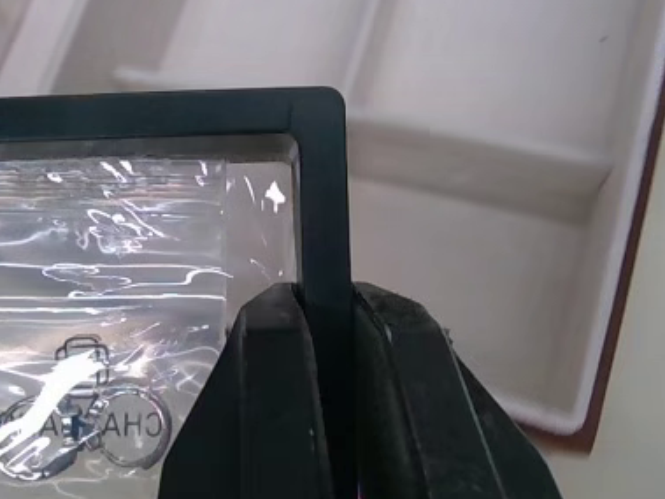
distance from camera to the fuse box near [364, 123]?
I can't find the fuse box in this picture.
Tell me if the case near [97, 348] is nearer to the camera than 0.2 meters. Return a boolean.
True
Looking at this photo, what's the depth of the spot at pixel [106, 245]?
Roughly 0.103 meters from the viewpoint.
